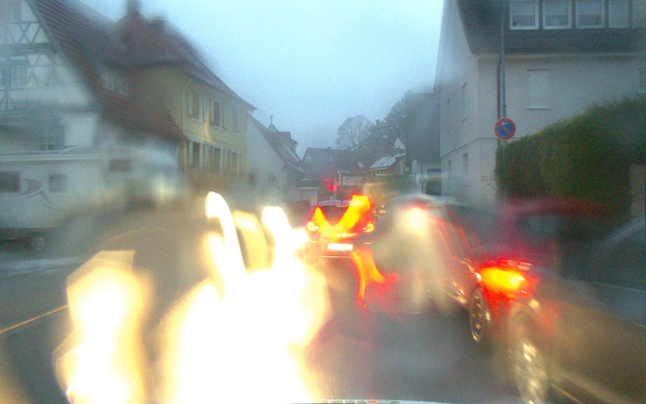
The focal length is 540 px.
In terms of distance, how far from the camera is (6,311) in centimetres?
723

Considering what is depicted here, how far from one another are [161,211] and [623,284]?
1451 cm

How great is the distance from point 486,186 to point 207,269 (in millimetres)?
11357

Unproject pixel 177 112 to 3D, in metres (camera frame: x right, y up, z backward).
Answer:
(-8.08, 4.40, -29.08)

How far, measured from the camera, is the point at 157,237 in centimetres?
1588

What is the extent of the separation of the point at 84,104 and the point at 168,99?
766cm

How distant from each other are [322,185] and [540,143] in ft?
199

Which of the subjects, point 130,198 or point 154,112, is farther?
point 154,112

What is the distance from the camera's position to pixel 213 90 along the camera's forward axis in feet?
106

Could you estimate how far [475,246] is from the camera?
653cm

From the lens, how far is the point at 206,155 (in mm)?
31819

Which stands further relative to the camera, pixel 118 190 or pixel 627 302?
pixel 118 190

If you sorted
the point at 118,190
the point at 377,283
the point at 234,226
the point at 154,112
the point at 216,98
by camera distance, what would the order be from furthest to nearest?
the point at 216,98 > the point at 154,112 > the point at 118,190 > the point at 234,226 > the point at 377,283

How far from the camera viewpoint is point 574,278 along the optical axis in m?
3.11

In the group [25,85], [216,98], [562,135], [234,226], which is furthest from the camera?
[216,98]

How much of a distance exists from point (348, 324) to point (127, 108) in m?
17.1

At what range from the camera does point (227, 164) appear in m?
35.0

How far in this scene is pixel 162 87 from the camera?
29.2m

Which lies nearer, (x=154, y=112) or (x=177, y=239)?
(x=177, y=239)

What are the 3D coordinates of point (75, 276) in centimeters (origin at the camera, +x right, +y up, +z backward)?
(-487, -142, -1047)

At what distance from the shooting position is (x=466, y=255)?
6761 millimetres

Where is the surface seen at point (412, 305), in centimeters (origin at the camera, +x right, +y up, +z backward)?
(123, -148, -793)

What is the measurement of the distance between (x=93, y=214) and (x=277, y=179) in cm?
4030
